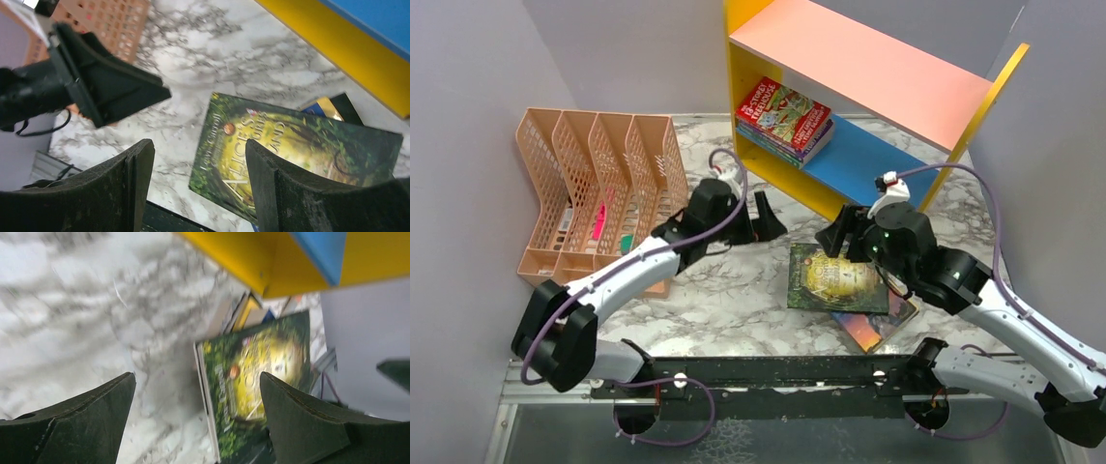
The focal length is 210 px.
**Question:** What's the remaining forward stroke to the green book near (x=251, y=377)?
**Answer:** 2.5 inches along the approach axis.

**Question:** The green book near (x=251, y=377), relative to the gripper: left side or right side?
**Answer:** Right, I think.

